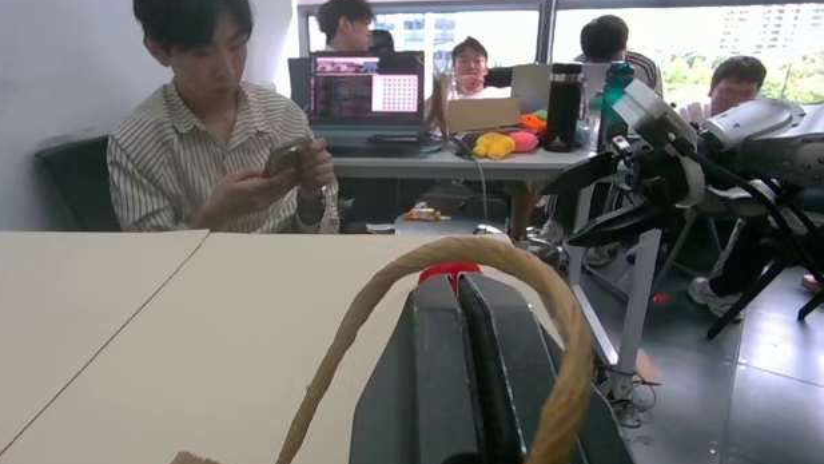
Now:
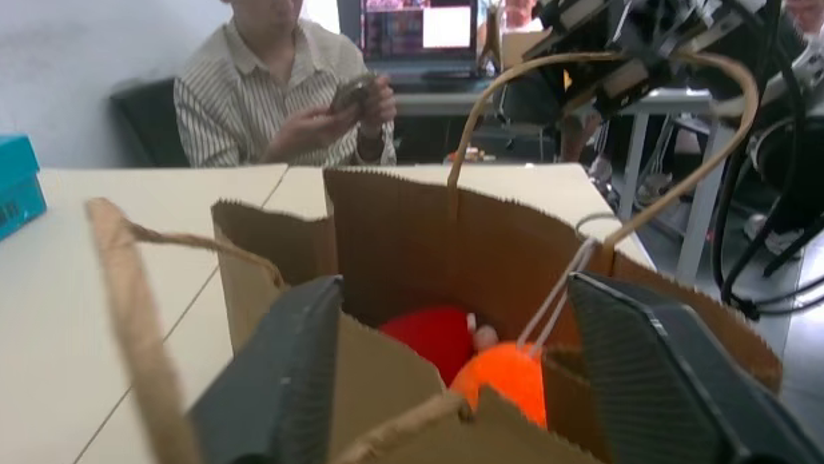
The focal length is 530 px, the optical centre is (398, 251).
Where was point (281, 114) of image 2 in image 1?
[219, 174]
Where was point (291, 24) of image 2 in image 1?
[233, 88]
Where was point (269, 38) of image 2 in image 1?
[209, 99]
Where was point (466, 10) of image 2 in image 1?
[414, 77]
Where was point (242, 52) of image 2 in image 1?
[181, 113]
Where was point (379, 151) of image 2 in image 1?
[320, 214]
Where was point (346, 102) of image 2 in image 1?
[280, 165]
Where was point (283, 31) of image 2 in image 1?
[224, 93]
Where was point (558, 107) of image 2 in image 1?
moved
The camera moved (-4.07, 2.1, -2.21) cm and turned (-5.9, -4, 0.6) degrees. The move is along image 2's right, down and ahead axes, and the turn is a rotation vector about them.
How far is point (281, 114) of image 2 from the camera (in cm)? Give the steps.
In image 1: (219, 174)
Lens distortion: small
With the camera's turn undone = (219, 174) rotated by (5.9, 4, -0.6) degrees = (255, 121)
Disparity in x = 255 − 281 = -26 px
Pixels from centre = 255 − 398 = -143 px
Depth = (focal length × move right − pixels from centre × move ahead) ÷ disparity = (530 × (-4.07) − (-143) × (-2.21)) ÷ (-26) = (-2157.1 − 316.03) ÷ (-26) = -2473.13 ÷ (-26) = 95.1 cm
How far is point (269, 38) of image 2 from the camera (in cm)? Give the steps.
In image 1: (209, 99)
Lens distortion: small
With the camera's turn undone = (209, 99) rotated by (5.9, 4, -0.6) degrees = (242, 44)
Disparity in x = 242 − 269 = -27 px
Pixels from centre = 242 − 398 = -156 px
Depth = (focal length × move right − pixels from centre × move ahead) ÷ disparity = (530 × (-4.07) − (-156) × (-2.21)) ÷ (-27) = (-2157.1 − 344.76) ÷ (-27) = -2501.86 ÷ (-27) = 92.7 cm
